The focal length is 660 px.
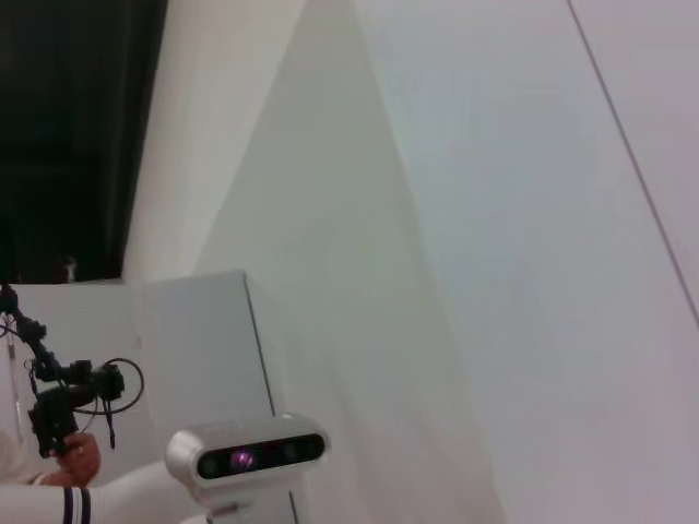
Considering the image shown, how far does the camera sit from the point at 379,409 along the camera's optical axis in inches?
61.23

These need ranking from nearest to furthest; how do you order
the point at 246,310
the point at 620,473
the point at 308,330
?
1. the point at 620,473
2. the point at 308,330
3. the point at 246,310

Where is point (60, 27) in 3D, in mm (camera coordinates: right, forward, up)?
(-1514, 3413, 1208)

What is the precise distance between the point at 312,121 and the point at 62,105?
110.18 inches

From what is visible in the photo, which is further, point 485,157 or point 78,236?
point 78,236

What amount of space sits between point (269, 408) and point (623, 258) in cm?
173.6

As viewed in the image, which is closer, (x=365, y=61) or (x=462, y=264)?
(x=462, y=264)

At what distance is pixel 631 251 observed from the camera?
0.67 metres

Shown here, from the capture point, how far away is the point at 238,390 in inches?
87.95

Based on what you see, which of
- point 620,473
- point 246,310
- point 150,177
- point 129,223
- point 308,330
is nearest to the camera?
point 620,473

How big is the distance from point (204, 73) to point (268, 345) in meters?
1.15

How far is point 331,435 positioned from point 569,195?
124.3 cm

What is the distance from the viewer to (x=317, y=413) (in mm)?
1894

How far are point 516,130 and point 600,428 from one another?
0.36 m

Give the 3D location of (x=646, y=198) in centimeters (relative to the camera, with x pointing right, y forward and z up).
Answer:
(28.1, 64.8, 6.4)

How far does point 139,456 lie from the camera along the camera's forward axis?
207.2 cm

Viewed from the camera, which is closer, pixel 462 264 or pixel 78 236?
pixel 462 264

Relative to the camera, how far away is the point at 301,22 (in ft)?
5.75

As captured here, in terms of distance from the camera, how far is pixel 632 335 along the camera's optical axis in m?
0.67

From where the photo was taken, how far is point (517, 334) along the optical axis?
82.2 cm

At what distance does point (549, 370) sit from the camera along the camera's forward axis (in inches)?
30.45

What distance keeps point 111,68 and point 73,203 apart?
151.5cm

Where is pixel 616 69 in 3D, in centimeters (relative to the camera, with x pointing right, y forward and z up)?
(26.0, 66.9, 19.5)
